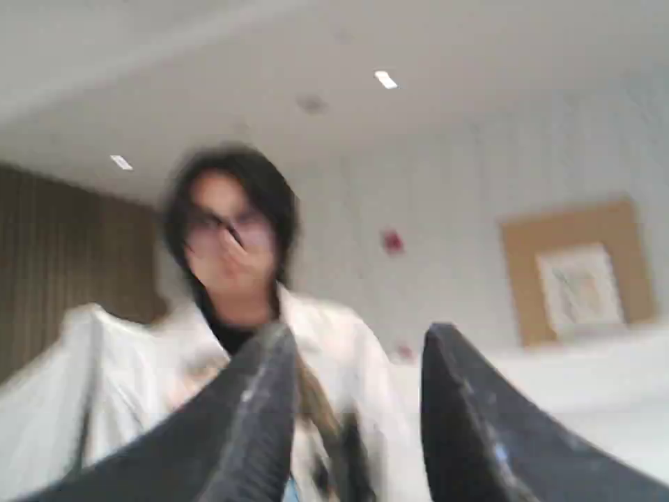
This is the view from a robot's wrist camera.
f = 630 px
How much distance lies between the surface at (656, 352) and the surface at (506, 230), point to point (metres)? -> about 3.105 metres
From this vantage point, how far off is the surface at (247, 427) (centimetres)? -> about 8.1 centimetres
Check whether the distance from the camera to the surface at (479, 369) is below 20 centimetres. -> yes
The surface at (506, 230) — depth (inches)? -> about 170.9 inches
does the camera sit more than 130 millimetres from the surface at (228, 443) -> no
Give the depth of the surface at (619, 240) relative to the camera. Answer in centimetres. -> about 402.0 centimetres
